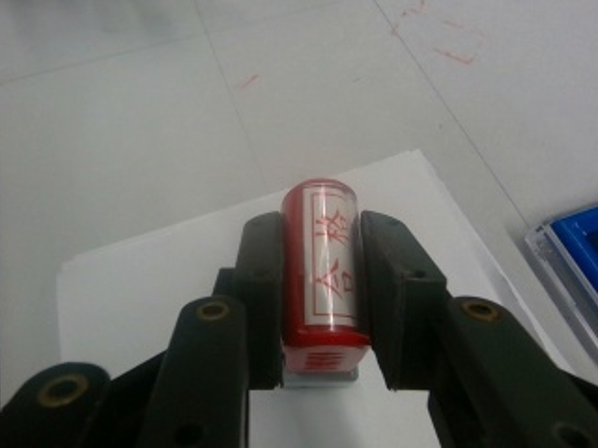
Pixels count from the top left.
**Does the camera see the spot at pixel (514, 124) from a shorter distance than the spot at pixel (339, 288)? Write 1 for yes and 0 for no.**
0

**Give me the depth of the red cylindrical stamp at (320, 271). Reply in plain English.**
I'd say 8.8 cm.

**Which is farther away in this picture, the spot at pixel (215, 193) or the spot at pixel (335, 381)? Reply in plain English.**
The spot at pixel (215, 193), by depth.

